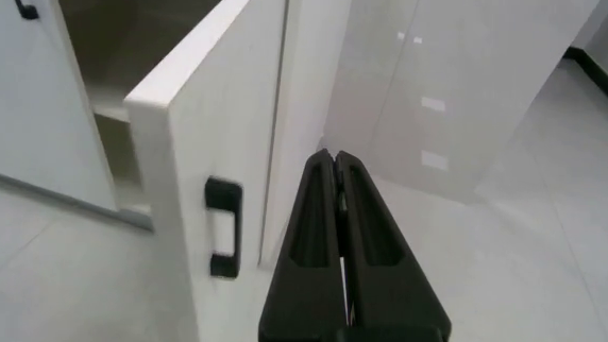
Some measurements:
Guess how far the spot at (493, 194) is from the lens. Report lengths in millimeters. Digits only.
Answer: 1189
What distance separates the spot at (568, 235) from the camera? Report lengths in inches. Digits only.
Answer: 42.8
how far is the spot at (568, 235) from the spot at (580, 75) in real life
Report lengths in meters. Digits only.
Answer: 1.358
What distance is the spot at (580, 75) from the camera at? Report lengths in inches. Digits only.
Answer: 76.0
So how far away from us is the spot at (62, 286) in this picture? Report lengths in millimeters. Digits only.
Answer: 812
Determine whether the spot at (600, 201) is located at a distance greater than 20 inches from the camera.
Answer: Yes.
